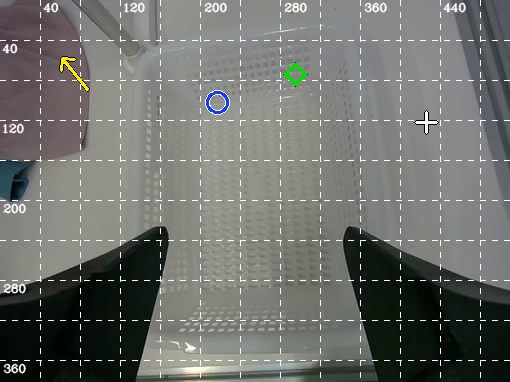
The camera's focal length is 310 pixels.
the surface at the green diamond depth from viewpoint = 405 mm
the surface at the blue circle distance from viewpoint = 449 mm
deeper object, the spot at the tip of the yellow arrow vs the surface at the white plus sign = The spot at the tip of the yellow arrow
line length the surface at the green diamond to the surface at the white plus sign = 186 mm
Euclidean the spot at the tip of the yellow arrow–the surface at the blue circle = 301 mm
